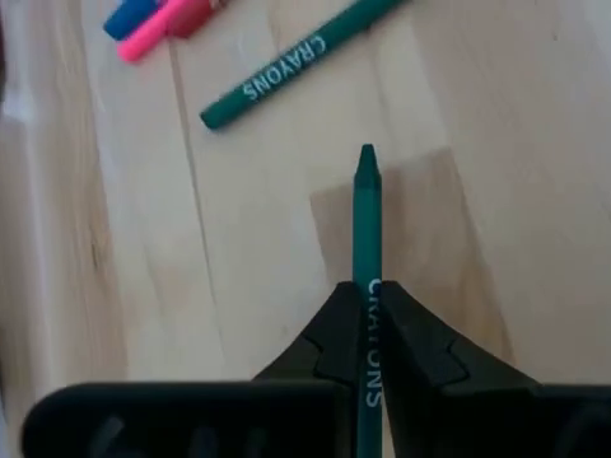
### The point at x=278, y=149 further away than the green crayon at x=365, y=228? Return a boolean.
True

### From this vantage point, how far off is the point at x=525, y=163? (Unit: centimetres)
Somewhere near 10.8 cm.

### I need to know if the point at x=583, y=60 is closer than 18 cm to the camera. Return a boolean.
True

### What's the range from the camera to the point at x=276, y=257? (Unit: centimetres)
13.8 cm or so.

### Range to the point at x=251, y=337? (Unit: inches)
I'd estimate 5.5 in.

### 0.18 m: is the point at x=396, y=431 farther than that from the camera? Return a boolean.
False

